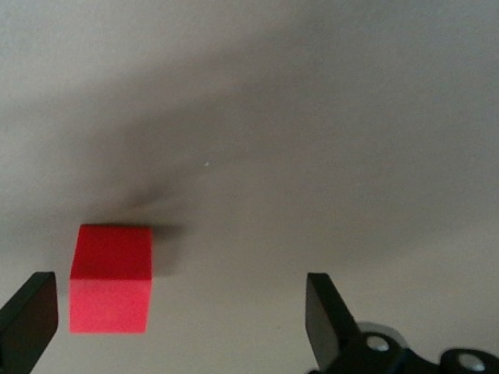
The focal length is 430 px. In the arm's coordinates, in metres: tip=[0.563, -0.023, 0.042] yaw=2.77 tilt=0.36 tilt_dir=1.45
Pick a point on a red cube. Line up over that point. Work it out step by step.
Red cube: at (112, 266)
Spot straight below the gripper: (178, 224)
Offset right in the picture ≈ -0.029 m
Offset up in the picture ≈ -0.002 m
Picture right, in the arm's axes = (cos(yaw), sin(yaw)) = (cos(2.77), sin(2.77)) = (-0.932, 0.363)
Picture up, in the arm's axes = (-sin(yaw), cos(yaw)) = (-0.363, -0.932)
Move = offset right × picture right + offset up × picture up = -0.029 × (-0.932, 0.363) + (-0.002) × (-0.363, -0.932) = (0.028, -0.009) m
Goal = tip + move = (0.563, -0.023) + (0.028, -0.009) = (0.591, -0.032) m
Length of the move = √(0.028² + (-0.009)²) = 0.029 m
Lined up before the move (within 0.02 m)? 0.029 ≥ 0.02, so no
